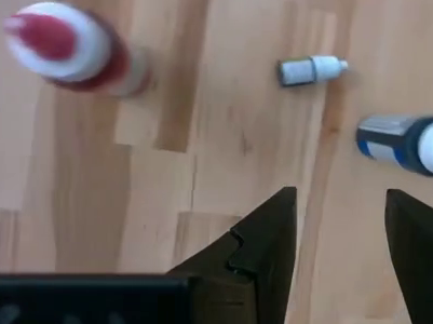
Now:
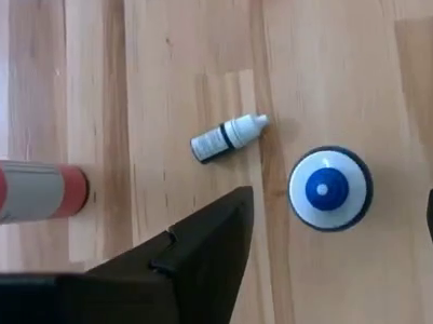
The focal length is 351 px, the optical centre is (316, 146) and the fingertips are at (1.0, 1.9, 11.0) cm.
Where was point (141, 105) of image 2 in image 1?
[225, 8]
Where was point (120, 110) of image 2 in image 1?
[199, 5]
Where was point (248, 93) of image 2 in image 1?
[329, 35]
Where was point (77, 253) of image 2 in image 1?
[125, 137]
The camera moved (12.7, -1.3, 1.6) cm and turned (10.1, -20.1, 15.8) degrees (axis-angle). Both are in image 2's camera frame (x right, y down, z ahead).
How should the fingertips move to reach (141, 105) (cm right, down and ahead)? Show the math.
In image 1: (225, 8)
Lens distortion: small
Without the rotation = (225, 8) rotated by (-10.1, 20.1, -15.8) degrees = (327, 90)
Parallax in x = 327 - 141 = 186 px
Pixels from centre = 327 - 316 = 11 px
Depth = (focal length × move right - pixels from centre × move ahead) / parallax = (351 × 12.7 - 11 × 1.6) / 186 = (4457.7 - 17.6) / 186 = 4440.1 / 186 = 23.9 cm
Right of the camera = (x - centre x) × depth / focal length = (141 - 316) × 23.9 / 351 = -11.9 cm
Down from the camera = (y - centre y) × depth / focal length = (105 - 146) × 23.9 / 351 = -2.8 cm
From the fingertips = (right, down, depth) - fingertips = (-11.9, -2.8, 23.9) - (1.0, 1.9, 11.0) = (-12.9, -4.7, 12.9) cm
Would closing now pinch that exact spot? no
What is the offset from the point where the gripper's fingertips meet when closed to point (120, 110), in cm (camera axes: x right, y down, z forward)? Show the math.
In image 1: (199, 5)
Lens distortion: small
Without the rotation = (199, 5) rotated by (-10.1, 20.1, -15.8) degrees = (305, 96)
Parallax in x = 305 - 120 = 185 px
Pixels from centre = 305 - 316 = -11 px
Depth = (focal length × move right - pixels from centre × move ahead) / parallax = (351 × 12.7 - (-11) × 1.6) / 185 = (4457.7 - (-17.6)) / 185 = 4475.3 / 185 = 24.2 cm
Right of the camera = (x - centre x) × depth / focal length = (120 - 316) × 24.2 / 351 = -13.5 cm
Down from the camera = (y - centre y) × depth / focal length = (110 - 146) × 24.2 / 351 = -2.5 cm
From the fingertips = (right, down, depth) - fingertips = (-13.5, -2.5, 24.2) - (1.0, 1.9, 11.0) = (-14.5, -4.4, 13.2) cm
Would closing now pinch that exact spot? no
